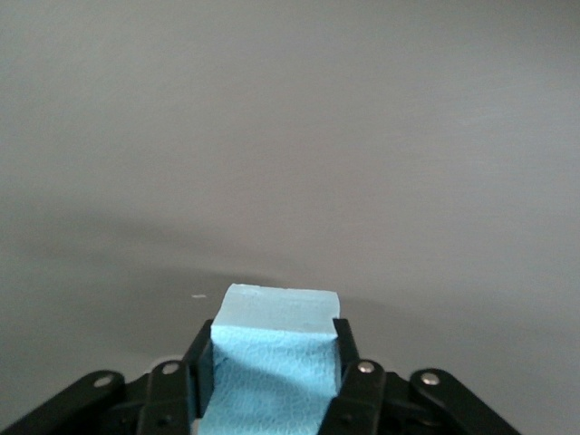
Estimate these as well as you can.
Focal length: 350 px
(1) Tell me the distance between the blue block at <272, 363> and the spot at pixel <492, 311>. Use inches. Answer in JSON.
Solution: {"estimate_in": 8.0}
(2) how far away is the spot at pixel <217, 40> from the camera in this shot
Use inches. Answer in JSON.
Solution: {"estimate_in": 9.4}
